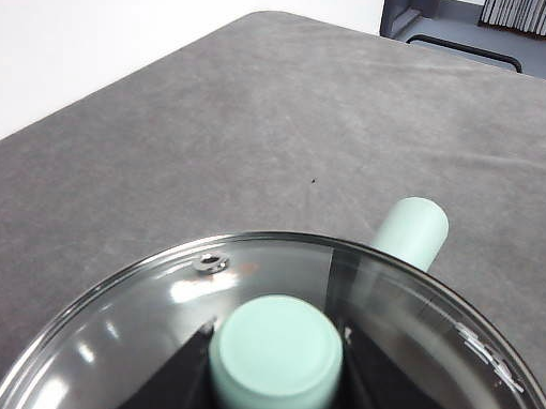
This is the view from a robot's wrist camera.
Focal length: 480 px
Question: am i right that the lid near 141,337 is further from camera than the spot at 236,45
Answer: no

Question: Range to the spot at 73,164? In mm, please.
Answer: about 466 millimetres

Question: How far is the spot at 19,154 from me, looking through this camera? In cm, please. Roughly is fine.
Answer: about 47 centimetres

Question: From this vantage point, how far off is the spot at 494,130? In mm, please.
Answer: about 548 millimetres

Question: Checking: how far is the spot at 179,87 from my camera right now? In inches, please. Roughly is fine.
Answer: about 23 inches

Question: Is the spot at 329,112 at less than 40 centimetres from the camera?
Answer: no

